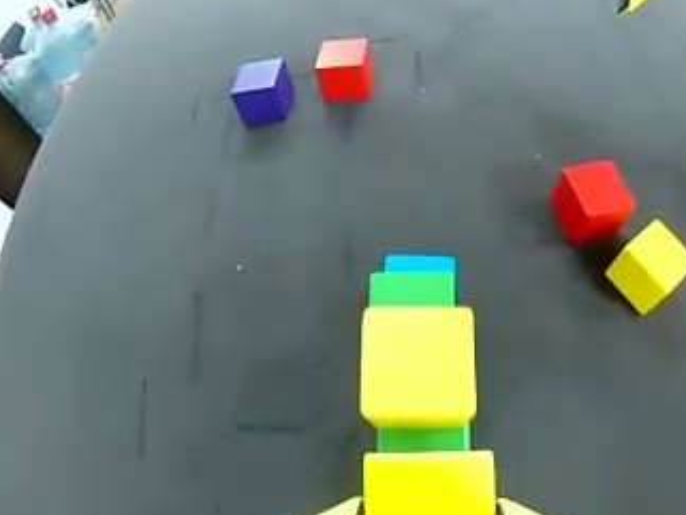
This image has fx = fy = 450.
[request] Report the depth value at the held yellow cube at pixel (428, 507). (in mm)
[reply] Around 89mm.
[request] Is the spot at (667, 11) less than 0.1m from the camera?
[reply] no
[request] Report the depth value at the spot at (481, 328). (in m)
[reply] It's about 0.207m away.
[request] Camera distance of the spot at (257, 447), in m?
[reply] Looks like 0.201m.
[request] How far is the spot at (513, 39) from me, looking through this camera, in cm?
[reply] That's 30.0cm.
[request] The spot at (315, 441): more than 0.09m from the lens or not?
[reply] yes
